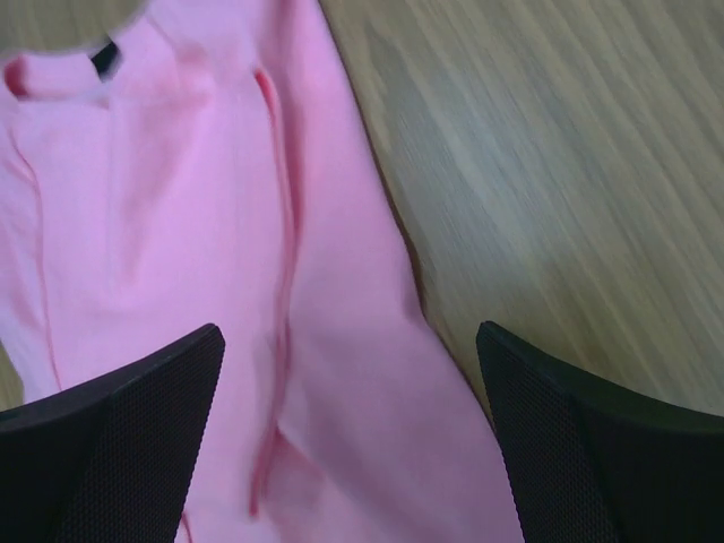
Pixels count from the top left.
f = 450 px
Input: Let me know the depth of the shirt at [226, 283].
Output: 19.4 centimeters
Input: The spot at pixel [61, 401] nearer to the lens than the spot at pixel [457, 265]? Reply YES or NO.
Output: YES
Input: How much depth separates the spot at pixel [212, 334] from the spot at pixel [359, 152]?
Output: 2.9 centimeters
